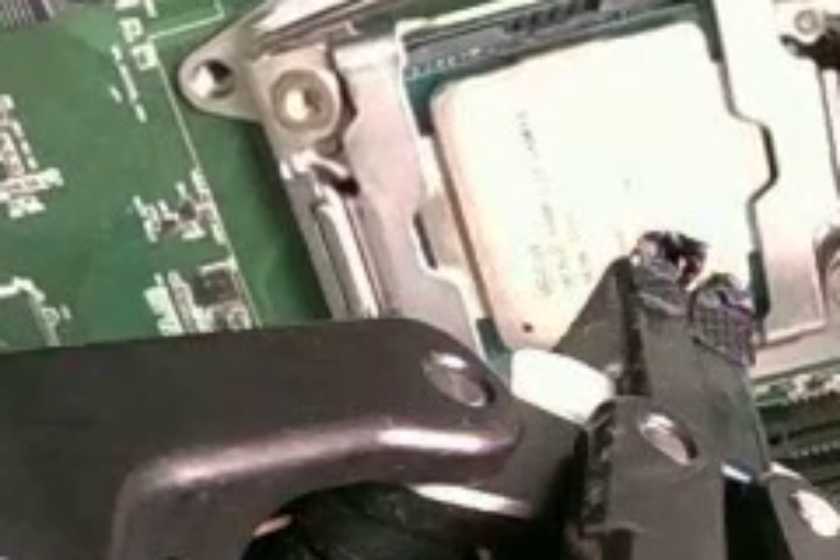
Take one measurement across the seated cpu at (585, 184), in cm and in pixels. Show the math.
Real size ≈ 4.2 cm
Edges: (465, 223), (754, 130)
Size in pixels = √((754 − 465)² + (223 − 130)²) = 304 px
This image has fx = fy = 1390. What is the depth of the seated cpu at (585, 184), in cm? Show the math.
Depth = focal length × real size ÷ size in pixels = 1390 × 4.2 ÷ 304 = 19.2 cm
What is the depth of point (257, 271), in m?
0.21
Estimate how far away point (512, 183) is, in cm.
19.3
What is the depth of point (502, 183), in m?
0.19
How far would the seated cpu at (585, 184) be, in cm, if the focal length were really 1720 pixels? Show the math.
Depth = focal length × real size ÷ size in pixels = 1720 × 4.2 ÷ 304 = 23.8 cm
